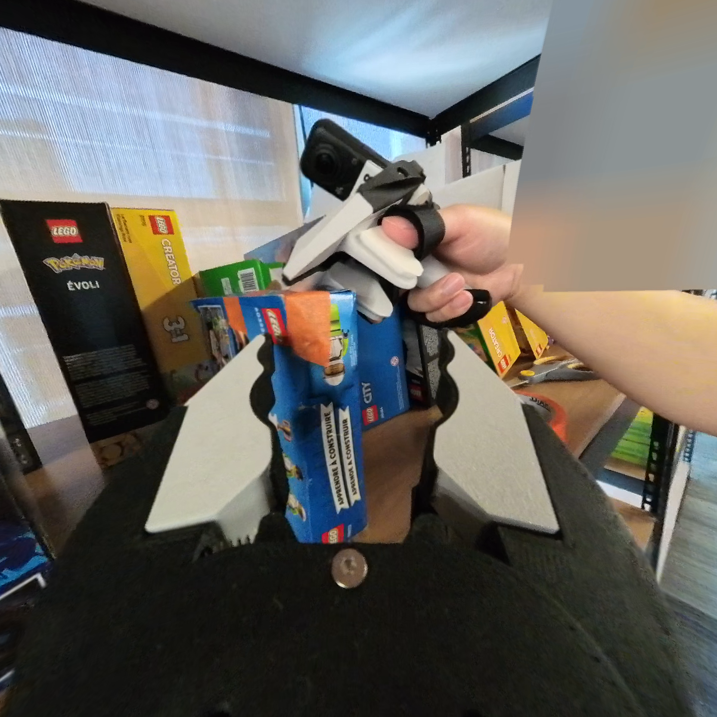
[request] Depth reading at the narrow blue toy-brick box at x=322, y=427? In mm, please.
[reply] Around 157 mm.
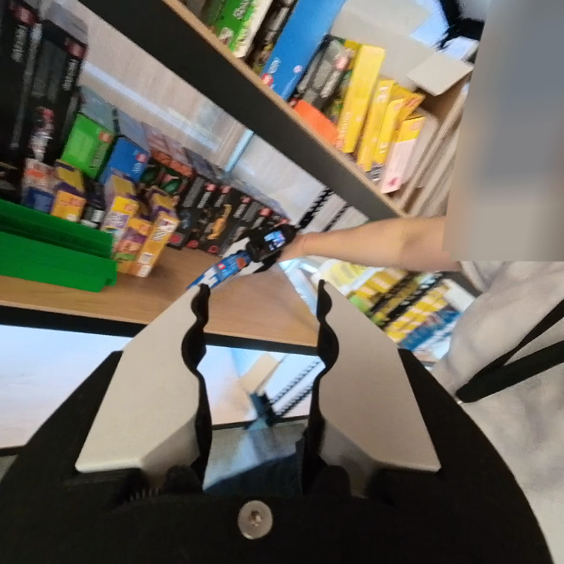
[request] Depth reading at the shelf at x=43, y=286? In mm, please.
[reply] Around 565 mm.
